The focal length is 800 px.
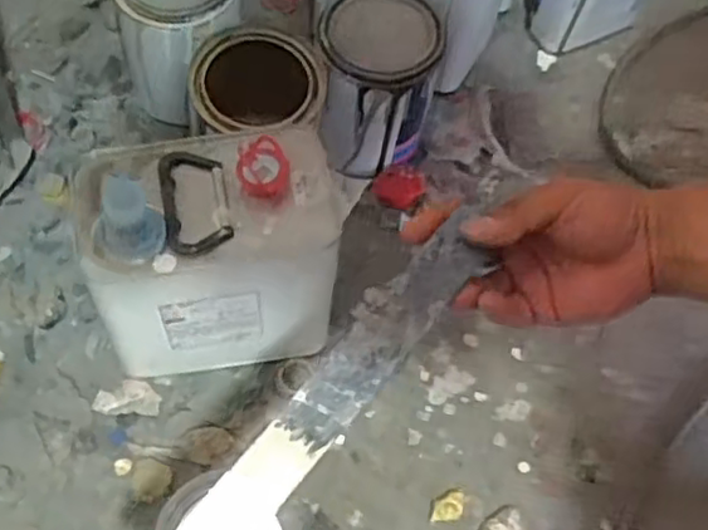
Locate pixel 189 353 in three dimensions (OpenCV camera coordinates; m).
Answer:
(-0.127, 0.069, 0.599)

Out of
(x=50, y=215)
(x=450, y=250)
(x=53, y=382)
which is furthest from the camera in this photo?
(x=50, y=215)

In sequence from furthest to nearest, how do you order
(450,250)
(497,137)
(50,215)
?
(497,137) → (50,215) → (450,250)

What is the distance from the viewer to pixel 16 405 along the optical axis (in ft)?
1.98

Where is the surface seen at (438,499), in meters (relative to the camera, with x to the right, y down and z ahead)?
(0.063, 0.179, 0.603)

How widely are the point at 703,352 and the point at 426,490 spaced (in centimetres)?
26.0

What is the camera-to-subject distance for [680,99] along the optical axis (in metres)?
0.86

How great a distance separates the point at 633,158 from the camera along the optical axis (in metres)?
0.83

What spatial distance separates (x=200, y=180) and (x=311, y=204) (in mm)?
78

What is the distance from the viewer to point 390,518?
1.949 feet

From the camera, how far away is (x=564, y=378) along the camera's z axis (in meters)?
0.67

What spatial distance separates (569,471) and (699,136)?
0.39 meters

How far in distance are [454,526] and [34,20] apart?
659 millimetres

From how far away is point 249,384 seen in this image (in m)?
0.63

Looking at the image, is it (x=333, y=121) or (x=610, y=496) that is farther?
(x=333, y=121)

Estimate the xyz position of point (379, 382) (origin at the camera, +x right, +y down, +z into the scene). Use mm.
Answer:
(12, 63, 422)

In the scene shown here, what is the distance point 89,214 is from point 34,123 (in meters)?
0.25

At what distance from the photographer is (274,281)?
0.55m

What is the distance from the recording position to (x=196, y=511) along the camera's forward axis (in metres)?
0.39

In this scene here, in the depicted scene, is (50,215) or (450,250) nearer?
(450,250)

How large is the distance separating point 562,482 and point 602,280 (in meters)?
0.22

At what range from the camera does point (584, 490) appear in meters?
0.63
